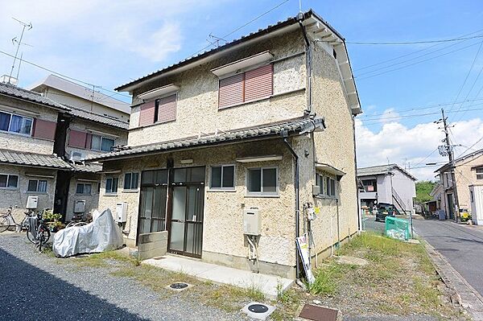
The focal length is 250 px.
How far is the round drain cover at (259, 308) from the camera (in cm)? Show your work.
Opposite edges: (247, 308), (268, 308)
Physical size ≈ 36.0 cm
Size in the image = 268 - 247 = 21 px
Distance = focal length · physical size / size in the image = 250 · 36.0 / 21 = 428.6 cm
